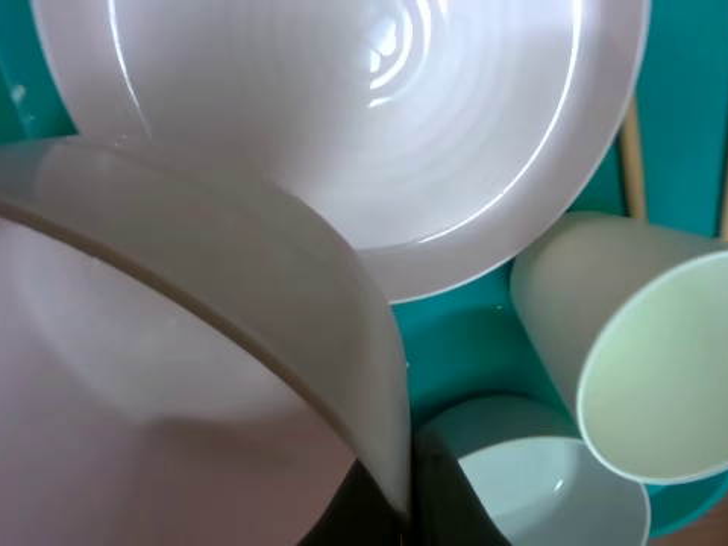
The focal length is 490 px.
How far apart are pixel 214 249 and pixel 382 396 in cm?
3.6

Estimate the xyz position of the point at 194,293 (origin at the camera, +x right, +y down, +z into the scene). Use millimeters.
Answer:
(-22, 3, 66)

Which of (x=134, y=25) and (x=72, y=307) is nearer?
(x=72, y=307)

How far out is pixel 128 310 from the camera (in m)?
0.139

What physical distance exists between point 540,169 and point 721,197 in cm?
8.9

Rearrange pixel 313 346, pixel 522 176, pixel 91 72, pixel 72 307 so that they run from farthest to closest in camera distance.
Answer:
pixel 522 176 → pixel 91 72 → pixel 72 307 → pixel 313 346

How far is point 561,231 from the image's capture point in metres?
0.181

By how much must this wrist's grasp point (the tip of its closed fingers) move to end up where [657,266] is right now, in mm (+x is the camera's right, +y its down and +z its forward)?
(71, -36, 31)

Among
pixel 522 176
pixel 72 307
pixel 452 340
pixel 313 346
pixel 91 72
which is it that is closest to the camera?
pixel 313 346

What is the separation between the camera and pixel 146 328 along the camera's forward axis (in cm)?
14.2

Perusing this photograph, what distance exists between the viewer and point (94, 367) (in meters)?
0.143

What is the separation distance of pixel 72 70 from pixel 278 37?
6.3 centimetres

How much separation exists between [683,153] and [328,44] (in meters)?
0.148

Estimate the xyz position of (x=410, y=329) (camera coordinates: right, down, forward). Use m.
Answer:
(0.020, 0.024, 0.212)

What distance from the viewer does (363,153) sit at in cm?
18.2

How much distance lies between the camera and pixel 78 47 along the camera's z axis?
155 mm

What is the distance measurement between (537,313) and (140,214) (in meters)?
0.136

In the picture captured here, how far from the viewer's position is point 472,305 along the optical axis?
0.210 m

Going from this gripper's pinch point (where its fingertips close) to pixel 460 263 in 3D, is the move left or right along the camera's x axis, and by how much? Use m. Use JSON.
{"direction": "right", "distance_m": 0.030}

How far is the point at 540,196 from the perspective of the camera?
0.184 metres

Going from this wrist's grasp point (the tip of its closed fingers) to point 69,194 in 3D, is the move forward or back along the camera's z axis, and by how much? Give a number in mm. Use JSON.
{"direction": "back", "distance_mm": 23}

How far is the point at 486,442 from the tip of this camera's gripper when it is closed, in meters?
0.116

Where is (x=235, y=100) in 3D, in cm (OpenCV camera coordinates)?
(-4.3, -5.9, 17.3)

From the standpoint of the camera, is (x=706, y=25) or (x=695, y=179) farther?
(x=695, y=179)

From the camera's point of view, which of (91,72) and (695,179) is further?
(695,179)

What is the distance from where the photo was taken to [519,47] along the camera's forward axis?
17.1 cm

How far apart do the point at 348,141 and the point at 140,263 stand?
126 mm
